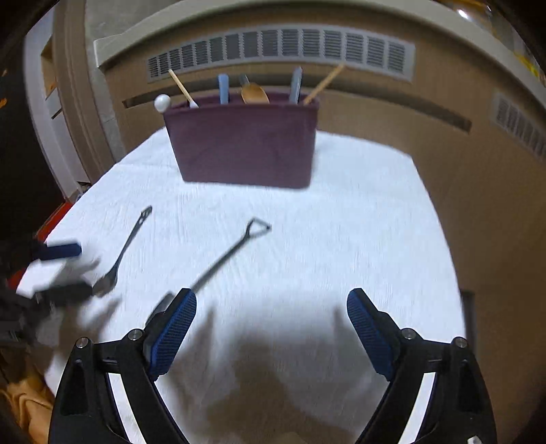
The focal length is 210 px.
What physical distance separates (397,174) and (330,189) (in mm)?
129

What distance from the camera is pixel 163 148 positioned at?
37.0 cm

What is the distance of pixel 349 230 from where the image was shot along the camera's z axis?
0.204 metres

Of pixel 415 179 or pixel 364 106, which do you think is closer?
pixel 415 179

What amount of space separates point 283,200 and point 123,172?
32.0 centimetres

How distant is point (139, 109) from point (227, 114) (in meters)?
0.473

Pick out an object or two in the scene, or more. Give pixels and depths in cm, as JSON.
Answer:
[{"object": "dark spoon", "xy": [111, 276], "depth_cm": 17.1}, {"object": "shovel-shaped spoon", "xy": [222, 260], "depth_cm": 18.6}, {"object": "wooden spoon", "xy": [254, 93], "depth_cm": 22.1}, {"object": "vent grille", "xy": [280, 51], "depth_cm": 27.7}]

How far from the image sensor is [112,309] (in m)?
0.146

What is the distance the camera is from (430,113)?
0.865ft

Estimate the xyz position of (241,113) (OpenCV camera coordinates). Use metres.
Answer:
(-0.031, -0.121, 0.189)

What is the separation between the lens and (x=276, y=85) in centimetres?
33.9

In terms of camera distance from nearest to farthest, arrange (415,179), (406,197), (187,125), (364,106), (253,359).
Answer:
(253,359) → (187,125) → (406,197) → (415,179) → (364,106)

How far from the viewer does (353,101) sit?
31.0cm

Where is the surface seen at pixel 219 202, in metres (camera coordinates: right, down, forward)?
(-0.061, -0.034, 0.241)

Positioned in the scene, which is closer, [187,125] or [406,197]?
[187,125]

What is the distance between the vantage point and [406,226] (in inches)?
8.00

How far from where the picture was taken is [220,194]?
0.823 feet

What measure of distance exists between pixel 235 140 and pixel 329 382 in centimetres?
24.0
